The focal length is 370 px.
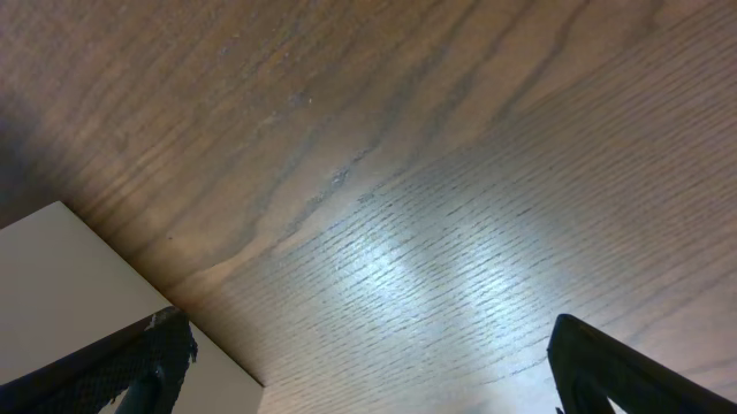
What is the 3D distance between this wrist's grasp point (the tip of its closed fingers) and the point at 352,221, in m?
0.12

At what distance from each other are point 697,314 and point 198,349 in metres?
0.32

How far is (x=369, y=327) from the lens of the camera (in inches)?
9.78

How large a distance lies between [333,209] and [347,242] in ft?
0.07

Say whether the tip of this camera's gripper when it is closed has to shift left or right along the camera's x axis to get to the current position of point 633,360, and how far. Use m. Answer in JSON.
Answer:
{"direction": "right", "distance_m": 0.050}

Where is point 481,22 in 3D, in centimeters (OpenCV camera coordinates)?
(5.2, -8.2, 16.6)

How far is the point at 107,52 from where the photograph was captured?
0.18m

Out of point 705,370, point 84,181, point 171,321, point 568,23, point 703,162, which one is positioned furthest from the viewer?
point 705,370

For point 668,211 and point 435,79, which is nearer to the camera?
point 435,79

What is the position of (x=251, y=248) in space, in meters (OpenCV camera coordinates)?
(-0.069, 0.026, 0.227)

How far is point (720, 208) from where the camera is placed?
0.647 ft

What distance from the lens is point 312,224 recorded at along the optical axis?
217 mm

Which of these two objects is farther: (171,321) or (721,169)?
(721,169)

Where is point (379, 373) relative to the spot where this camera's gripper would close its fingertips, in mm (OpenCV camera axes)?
(10, 85, 172)

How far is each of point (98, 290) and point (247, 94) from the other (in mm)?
142

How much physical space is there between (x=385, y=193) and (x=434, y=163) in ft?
0.10

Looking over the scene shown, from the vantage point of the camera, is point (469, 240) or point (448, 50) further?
point (469, 240)

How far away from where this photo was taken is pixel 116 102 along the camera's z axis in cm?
19.2

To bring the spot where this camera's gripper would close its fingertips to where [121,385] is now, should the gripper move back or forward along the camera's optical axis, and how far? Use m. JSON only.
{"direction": "back", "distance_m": 0.024}

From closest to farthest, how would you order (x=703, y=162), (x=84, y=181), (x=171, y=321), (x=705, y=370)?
(x=171, y=321)
(x=703, y=162)
(x=84, y=181)
(x=705, y=370)

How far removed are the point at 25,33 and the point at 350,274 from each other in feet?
0.68

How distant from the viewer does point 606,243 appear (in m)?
0.21

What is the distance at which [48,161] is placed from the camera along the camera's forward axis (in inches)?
8.24

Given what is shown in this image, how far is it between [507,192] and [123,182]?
0.21 m

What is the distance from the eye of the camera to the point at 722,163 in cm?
18.7

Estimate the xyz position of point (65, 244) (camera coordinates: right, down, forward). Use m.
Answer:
(-0.170, 0.022, 0.209)

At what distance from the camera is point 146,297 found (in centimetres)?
23.6
